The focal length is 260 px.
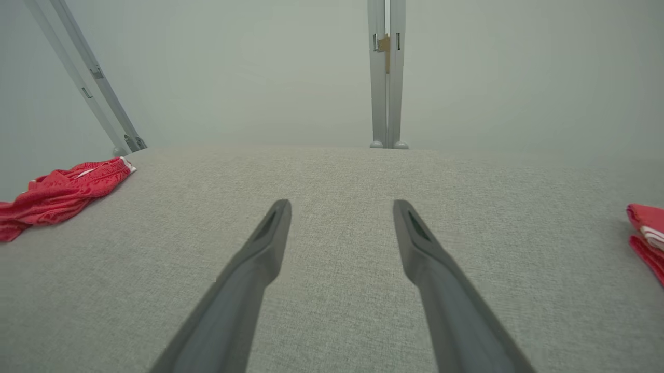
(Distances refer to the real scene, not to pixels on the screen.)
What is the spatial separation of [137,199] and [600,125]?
0.897 metres

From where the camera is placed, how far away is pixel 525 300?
0.613ft

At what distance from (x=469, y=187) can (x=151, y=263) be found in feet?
1.191

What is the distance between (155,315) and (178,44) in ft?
2.645

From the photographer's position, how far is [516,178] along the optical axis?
0.310 m

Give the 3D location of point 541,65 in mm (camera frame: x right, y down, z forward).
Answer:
(432, -245, 507)

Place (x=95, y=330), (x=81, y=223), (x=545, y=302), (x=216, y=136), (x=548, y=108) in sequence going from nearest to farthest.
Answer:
(x=545, y=302) → (x=95, y=330) → (x=81, y=223) → (x=548, y=108) → (x=216, y=136)

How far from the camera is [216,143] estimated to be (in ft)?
3.053

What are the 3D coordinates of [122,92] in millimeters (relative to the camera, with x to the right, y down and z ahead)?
(-784, -345, 936)

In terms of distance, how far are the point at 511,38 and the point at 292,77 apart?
1.656ft

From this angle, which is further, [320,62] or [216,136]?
[216,136]

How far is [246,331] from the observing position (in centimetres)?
6.4

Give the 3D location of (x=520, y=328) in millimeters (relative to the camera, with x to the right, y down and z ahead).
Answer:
(131, 100, 172)

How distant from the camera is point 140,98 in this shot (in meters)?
0.921

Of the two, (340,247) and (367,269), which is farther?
(340,247)

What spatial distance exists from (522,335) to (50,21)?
126.8 cm

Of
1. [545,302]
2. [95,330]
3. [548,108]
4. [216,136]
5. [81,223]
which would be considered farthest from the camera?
[216,136]

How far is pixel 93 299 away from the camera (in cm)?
23.9

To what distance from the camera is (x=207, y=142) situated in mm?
939

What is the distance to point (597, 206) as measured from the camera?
0.256 m

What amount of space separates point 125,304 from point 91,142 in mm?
928

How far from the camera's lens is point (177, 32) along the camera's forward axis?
2.376 feet
